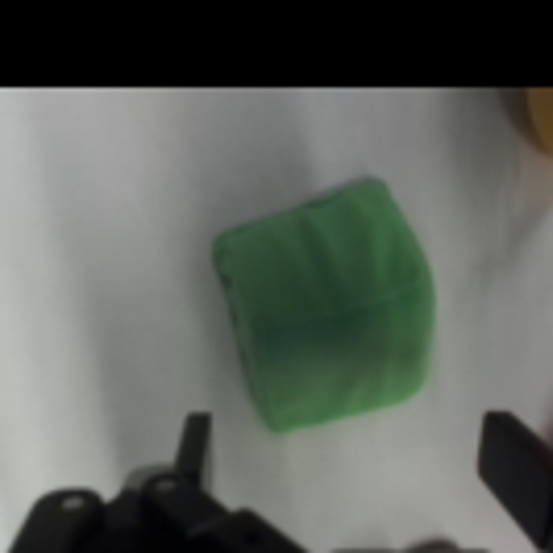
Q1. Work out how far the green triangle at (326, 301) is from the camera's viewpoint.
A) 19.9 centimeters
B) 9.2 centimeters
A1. A

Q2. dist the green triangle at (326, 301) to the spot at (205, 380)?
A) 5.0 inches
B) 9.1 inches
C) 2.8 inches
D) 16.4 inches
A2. C

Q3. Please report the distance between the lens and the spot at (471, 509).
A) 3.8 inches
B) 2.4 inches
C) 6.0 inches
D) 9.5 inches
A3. D

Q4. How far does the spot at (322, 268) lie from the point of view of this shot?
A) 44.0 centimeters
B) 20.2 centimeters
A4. B

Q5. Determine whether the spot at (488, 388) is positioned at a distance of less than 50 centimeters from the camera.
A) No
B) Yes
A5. B

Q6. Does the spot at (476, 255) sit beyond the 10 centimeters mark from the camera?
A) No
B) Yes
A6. B

